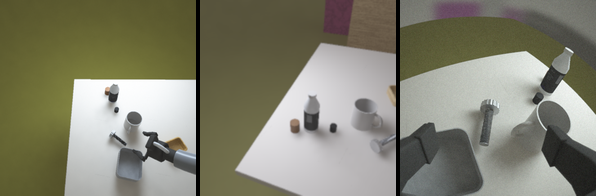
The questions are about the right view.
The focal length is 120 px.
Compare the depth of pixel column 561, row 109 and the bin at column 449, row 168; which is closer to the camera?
bin at column 449, row 168
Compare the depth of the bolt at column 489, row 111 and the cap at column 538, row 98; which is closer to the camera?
bolt
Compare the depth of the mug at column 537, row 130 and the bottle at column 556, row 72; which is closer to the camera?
mug
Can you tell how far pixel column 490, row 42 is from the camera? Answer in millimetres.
2202
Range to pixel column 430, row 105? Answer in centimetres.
27.0
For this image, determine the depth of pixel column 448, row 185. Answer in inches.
6.4
